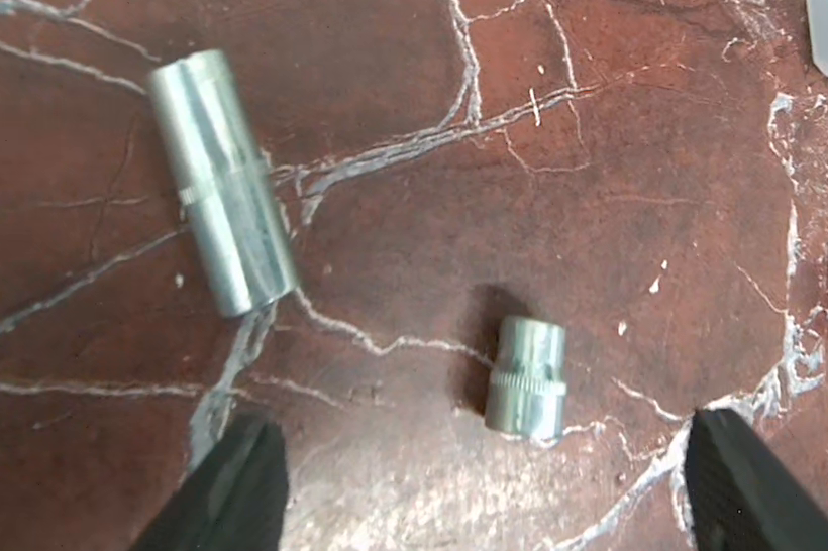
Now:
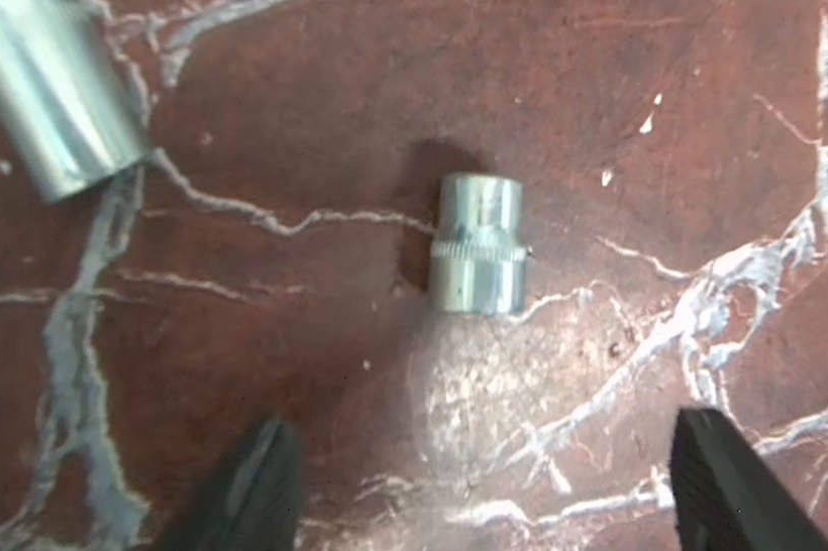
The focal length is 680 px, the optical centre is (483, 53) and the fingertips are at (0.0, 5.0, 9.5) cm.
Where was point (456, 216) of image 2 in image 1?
[514, 352]
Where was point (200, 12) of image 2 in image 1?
[334, 167]
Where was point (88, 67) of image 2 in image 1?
[269, 215]
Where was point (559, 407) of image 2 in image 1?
[574, 526]
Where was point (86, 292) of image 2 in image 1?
[225, 390]
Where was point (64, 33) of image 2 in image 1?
[256, 187]
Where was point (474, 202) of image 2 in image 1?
[528, 342]
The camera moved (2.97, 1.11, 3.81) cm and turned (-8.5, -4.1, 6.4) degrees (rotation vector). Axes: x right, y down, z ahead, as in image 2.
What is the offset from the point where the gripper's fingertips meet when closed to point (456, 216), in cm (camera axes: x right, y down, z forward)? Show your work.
Same point in image 1: (514, 352)
Lens distortion: small
With the camera's turn undone = (514, 352) rotated by (8.5, 4.1, -6.4) degrees = (586, 232)
Disparity in x = 586 - 456 = 130 px
Pixels from centre = 586 - 483 = 103 px
Depth = (focal length * move right - pixels from centre * move ahead) / disparity = (680 * 2.97 - 103 * 3.81) / 130 = (2019.6 - 392.43) / 130 = 1627.17 / 130 = 12.5 cm
Right of the camera: about -0.5 cm
Down from the camera: about 2.8 cm
Offset = (right, down, depth) - fingertips = (-0.5, 2.8, 12.5) - (0.0, 5.0, 9.5) = (-0.5, -2.2, 3.0) cm
Between the fingers? no
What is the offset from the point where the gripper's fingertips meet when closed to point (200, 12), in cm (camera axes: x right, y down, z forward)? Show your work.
Same point in image 1: (334, 167)
Lens distortion: small
With the camera's turn undone = (334, 167) rotated by (8.5, 4.1, -6.4) degrees = (394, 77)
Disparity in x = 394 - 200 = 194 px
Pixels from centre = 394 - 483 = -89 px
Depth = (focal length * move right - pixels from centre * move ahead) / disparity = (680 * 2.97 - (-89) * 3.81) / 194 = (2019.6 - (-339.09)) / 194 = 2358.69 / 194 = 12.2 cm
Right of the camera = (x - centre x) * depth / focal length = (200 - 483) * 12.2 / 680 = -5.1 cm
Down from the camera = (y - centre y) * depth / focal length = (12 - 53) * 12.2 / 680 = -0.7 cm
Offset = (right, down, depth) - fingertips = (-5.1, -0.7, 12.2) - (0.0, 5.0, 9.5) = (-5.1, -5.7, 2.7) cm
Between the fingers? no
